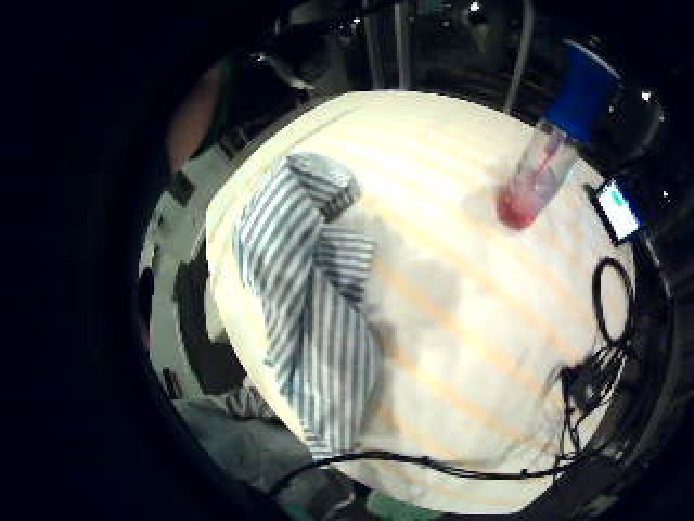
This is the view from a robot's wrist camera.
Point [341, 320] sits 15.6cm from the camera.
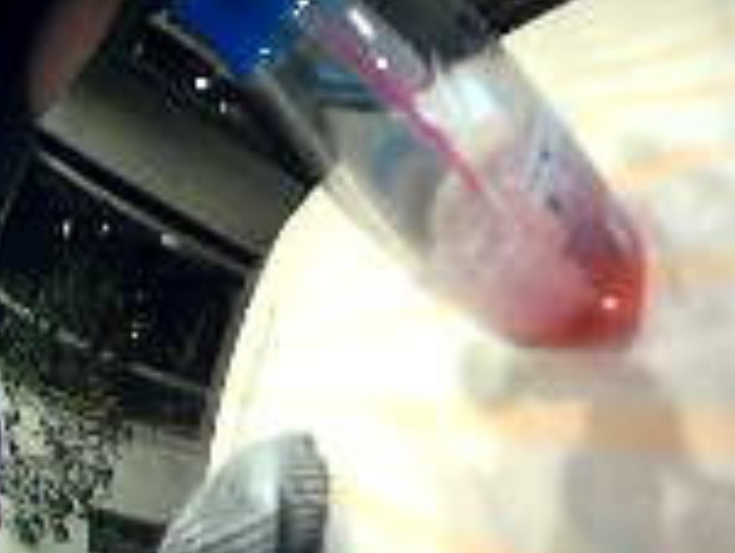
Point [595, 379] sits 13.5cm from the camera.
